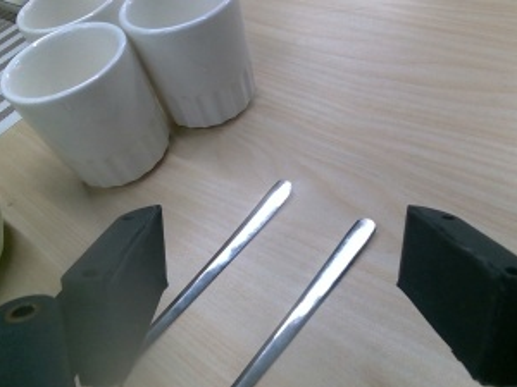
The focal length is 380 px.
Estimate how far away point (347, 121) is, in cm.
21.5
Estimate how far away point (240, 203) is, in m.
0.195
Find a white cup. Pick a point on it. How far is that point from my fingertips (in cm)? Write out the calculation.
Where the fingertips would meet: pixel (280, 227), depth ≈ 11.2 cm
White cup: pixel (52, 76), depth ≈ 20.0 cm
Ahead = object depth − fingertip depth = 20.0 − 11.2 = 8.8 cm
Right of the fingertips ≈ -11.6 cm
Down from the fingertips ≈ -7.6 cm
Distance = √(ahead² + right² + down²) = √(8.8² + (-11.6)² + (-7.6)²) = 16.4 cm
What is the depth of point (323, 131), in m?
0.213
